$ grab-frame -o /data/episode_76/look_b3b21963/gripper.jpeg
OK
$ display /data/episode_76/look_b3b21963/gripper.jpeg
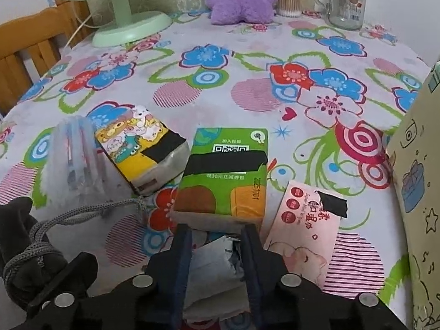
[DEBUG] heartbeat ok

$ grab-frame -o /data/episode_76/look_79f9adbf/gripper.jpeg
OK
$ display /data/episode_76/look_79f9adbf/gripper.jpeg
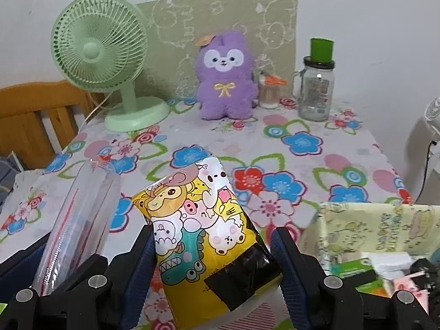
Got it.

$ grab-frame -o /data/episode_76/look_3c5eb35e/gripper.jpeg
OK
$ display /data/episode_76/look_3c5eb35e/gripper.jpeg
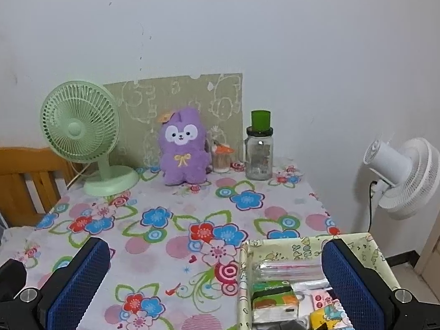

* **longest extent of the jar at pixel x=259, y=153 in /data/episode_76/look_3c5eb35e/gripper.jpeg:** 19 cm.
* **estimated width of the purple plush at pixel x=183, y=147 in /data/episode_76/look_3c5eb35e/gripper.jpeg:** 13 cm.
